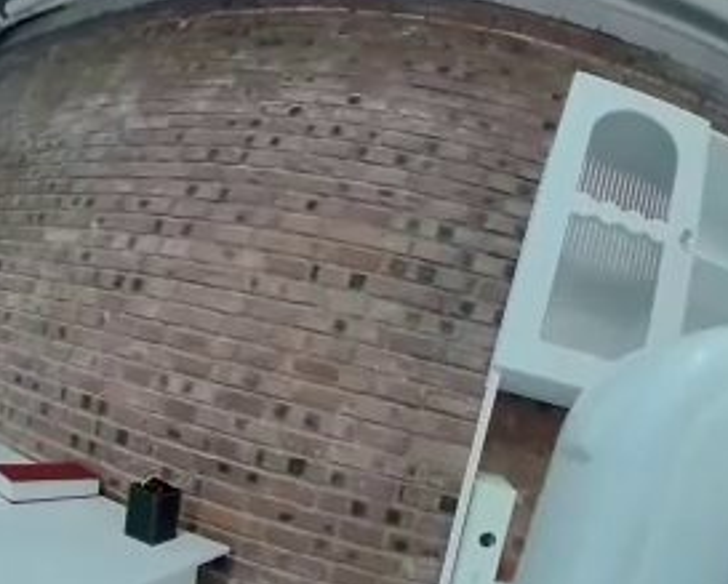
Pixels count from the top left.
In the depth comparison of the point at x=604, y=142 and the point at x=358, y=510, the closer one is the point at x=604, y=142.
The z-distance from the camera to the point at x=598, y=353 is 58.5 cm.
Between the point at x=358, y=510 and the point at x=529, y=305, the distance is 63.7 cm.
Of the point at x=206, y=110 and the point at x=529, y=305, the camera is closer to the point at x=529, y=305.
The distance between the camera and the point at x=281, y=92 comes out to 138.9 cm.
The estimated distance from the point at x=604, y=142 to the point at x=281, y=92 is 102.7 cm.
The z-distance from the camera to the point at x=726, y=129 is 102.6 cm.
